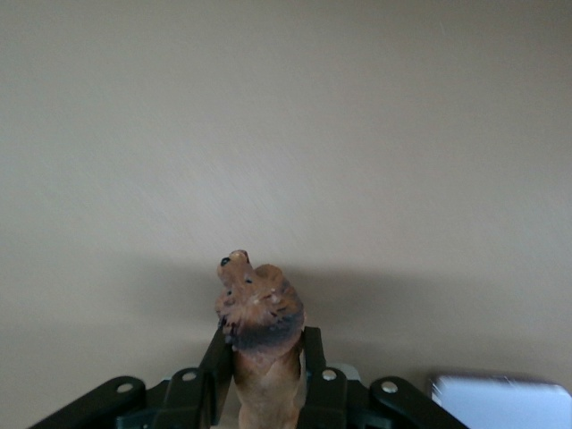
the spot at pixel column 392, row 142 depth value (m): 0.208
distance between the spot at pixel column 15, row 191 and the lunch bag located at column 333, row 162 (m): not in this picture
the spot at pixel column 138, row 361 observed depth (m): 0.196
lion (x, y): column 259, row 335
